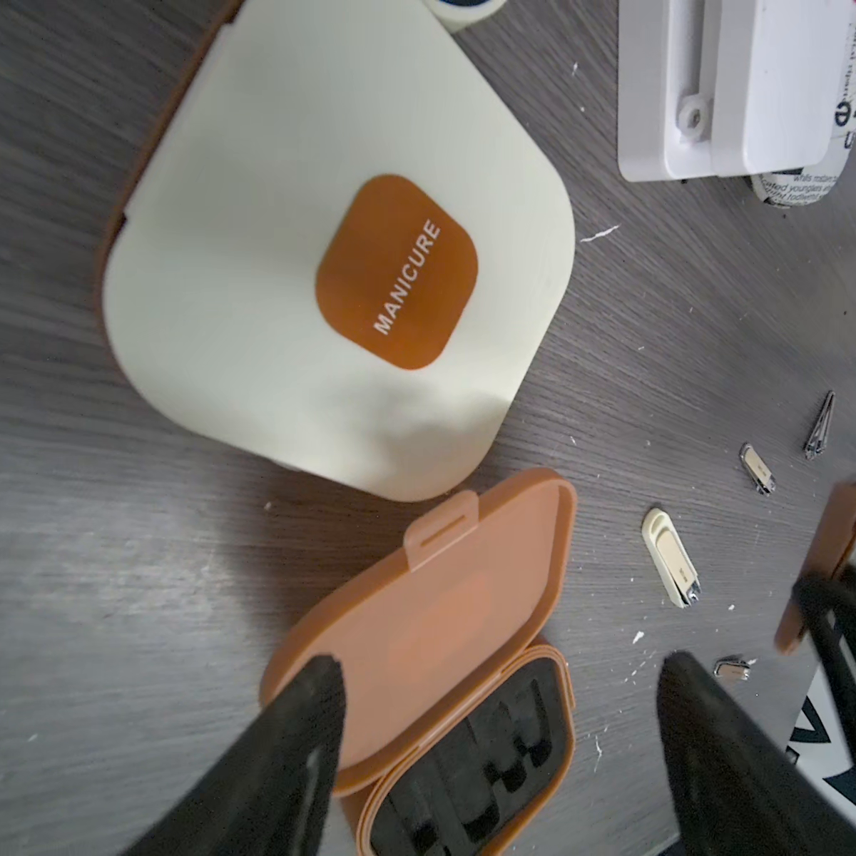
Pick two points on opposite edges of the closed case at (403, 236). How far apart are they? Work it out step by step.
Physical size ~ 11.1 cm
Endpoints: (148, 141), (562, 296)
Apparent size = sqrt((562 - 148)**2 + (296 - 141)**2) = 442 px
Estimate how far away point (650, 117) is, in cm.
17.9
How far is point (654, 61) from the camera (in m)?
0.172
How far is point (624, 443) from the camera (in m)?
0.248
